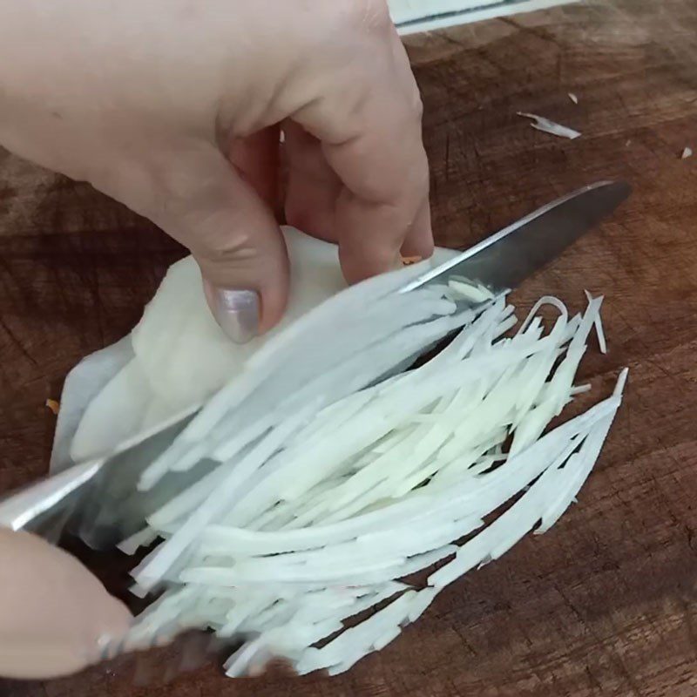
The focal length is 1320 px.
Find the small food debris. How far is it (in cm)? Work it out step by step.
Location: (551, 126)
Opposite edges: (517, 113), (578, 137)
Size in the image = √((578 - 517)² + (137 - 113)²) = 66 px
Physical size ≈ 1.8 cm
Depth = focal length × physical size / size in the image = 1320 × 1.8 / 66 = 36.0 cm
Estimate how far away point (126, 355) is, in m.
0.32
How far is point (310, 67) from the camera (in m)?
0.25
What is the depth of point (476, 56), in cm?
38.2
